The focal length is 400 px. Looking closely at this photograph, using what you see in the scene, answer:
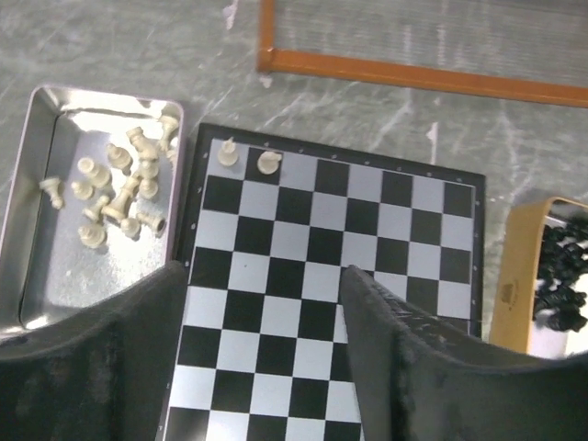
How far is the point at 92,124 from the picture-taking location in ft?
1.123

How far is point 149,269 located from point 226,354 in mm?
96

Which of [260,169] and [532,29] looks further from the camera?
[532,29]

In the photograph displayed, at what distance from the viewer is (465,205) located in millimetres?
387

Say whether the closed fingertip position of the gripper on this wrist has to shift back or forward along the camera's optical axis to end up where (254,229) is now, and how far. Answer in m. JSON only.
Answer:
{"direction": "forward", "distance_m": 0.194}

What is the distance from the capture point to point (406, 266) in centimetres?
36.4

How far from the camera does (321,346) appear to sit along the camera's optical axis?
1.103 feet

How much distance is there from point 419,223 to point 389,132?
0.098 metres

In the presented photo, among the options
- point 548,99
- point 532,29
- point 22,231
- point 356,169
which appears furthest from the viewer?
point 532,29

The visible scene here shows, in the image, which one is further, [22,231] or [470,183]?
[470,183]

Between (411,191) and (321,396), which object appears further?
(411,191)

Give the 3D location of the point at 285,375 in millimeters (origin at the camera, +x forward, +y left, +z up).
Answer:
(326, 7, -128)

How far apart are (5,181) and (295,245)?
0.253 m

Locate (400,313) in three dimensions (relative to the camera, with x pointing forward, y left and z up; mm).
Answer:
(97, -26, -23)

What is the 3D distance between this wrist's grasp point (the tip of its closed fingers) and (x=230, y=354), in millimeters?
199

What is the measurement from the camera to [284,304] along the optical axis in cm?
33.6

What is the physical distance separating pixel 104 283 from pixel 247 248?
123 millimetres

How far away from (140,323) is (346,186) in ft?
0.942

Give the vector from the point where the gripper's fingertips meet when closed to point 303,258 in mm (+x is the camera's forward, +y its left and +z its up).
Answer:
(198, -20, -15)

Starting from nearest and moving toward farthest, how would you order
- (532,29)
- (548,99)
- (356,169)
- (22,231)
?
1. (22,231)
2. (356,169)
3. (548,99)
4. (532,29)

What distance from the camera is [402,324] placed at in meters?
0.088

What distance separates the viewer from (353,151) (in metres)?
0.374

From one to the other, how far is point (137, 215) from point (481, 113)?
0.365 metres

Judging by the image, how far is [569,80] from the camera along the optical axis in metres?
0.460

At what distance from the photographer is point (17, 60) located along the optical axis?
34.4cm

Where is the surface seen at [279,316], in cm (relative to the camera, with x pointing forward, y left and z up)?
(33.4, 1.2, -8.1)

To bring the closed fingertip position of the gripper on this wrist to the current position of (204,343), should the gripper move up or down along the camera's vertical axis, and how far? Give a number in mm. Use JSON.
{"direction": "down", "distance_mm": 81}
